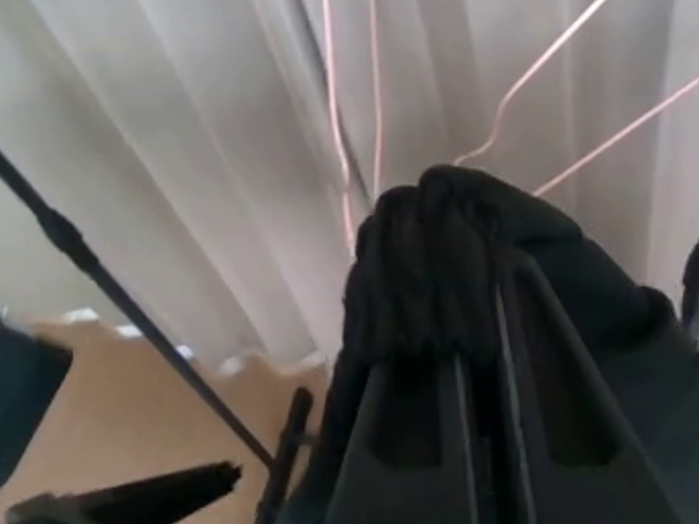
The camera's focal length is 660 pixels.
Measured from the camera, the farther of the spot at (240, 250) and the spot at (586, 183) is the spot at (240, 250).
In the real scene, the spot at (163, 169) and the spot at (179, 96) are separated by 17.7 cm, point to point.
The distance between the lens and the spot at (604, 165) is 83.2 cm.
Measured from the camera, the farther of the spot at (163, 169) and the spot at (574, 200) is the spot at (163, 169).
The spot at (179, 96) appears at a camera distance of 93.0 cm.
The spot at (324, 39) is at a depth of 74.5 cm.
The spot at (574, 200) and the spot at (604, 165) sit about 8.7 cm from each other.
